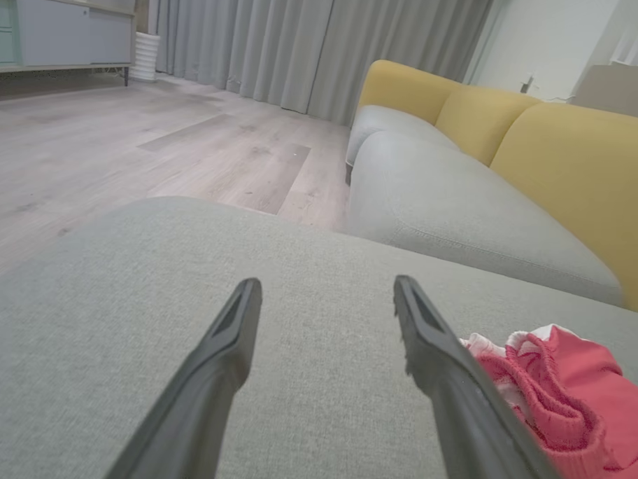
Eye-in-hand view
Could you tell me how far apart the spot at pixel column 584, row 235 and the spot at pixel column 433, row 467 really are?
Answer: They're about 38.9 in apart.
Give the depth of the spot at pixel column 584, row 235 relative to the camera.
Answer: Estimated at 36.0 in.
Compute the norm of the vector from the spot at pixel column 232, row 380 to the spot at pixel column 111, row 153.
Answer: ~65.7 in
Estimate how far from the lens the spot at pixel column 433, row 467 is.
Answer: Maybe 7.8 in.
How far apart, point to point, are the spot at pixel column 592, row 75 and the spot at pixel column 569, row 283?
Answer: Estimated: 56.7 in.
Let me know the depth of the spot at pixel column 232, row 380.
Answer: 3.0 in.
